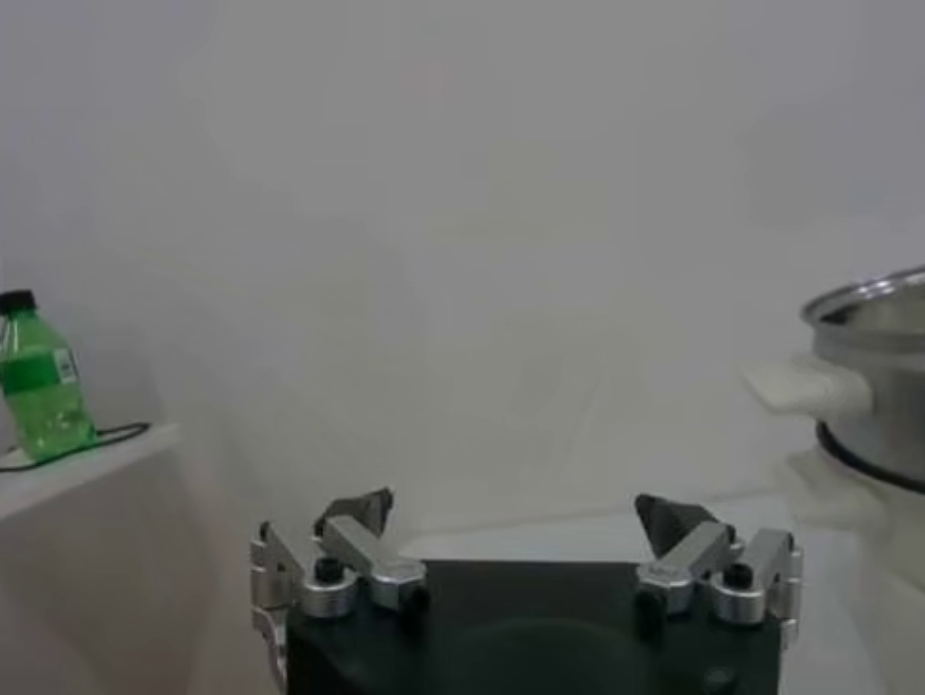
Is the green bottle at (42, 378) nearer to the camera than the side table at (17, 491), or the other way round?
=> The side table
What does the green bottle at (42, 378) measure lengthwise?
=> 16.4cm
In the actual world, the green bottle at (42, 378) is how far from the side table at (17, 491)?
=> 13.5cm
